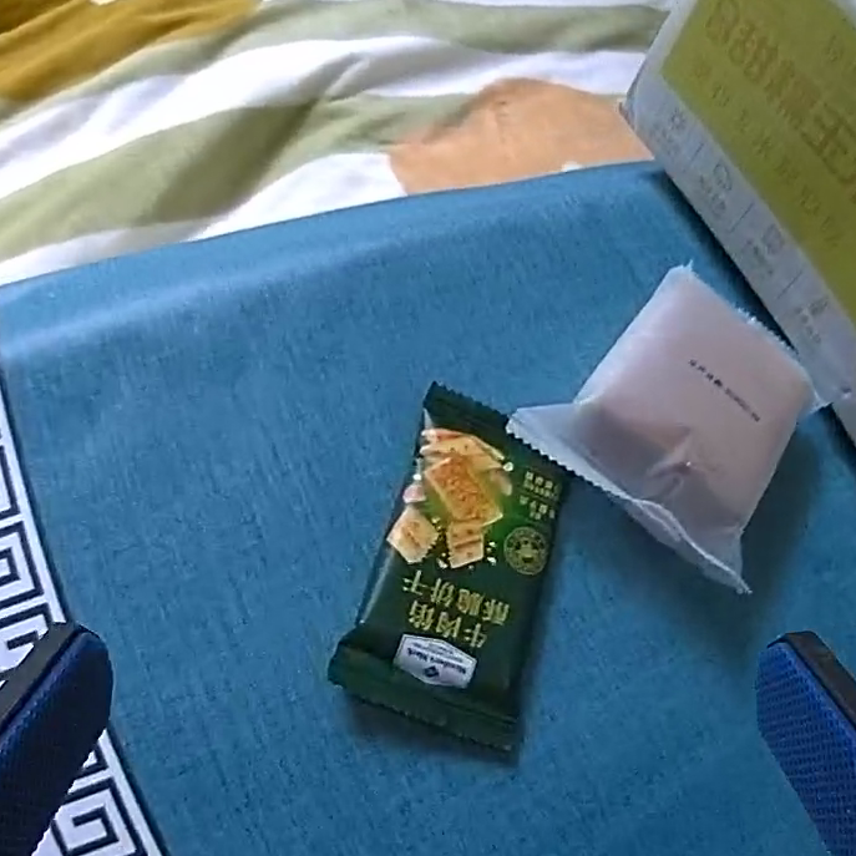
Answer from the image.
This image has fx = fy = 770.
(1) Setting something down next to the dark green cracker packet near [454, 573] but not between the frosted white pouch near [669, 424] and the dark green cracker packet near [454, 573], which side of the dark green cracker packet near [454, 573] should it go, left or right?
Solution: left
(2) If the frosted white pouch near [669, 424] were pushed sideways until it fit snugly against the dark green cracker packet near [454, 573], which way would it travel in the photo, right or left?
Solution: left
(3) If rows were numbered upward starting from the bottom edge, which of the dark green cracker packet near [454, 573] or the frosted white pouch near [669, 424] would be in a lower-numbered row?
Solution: the dark green cracker packet
